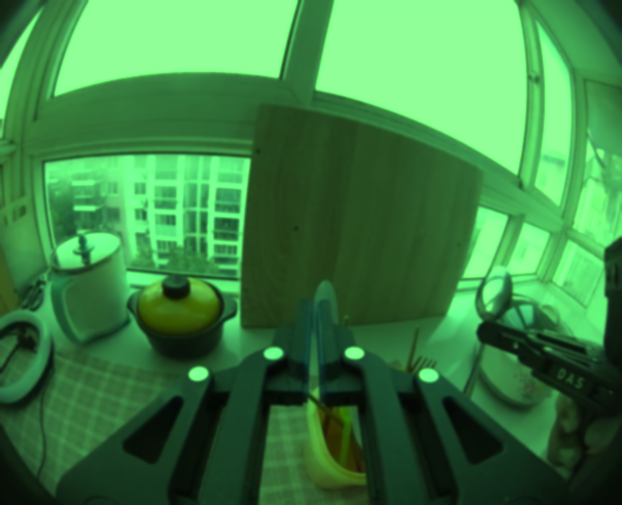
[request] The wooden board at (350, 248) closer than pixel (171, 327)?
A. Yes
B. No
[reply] B
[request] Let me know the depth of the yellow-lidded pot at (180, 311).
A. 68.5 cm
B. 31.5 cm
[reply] B
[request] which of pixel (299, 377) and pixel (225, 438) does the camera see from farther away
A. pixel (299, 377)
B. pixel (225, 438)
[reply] A
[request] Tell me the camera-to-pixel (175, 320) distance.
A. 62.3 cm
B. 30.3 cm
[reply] B
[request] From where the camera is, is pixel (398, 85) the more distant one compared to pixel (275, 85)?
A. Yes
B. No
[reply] A
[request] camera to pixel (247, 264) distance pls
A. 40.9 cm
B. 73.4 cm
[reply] A
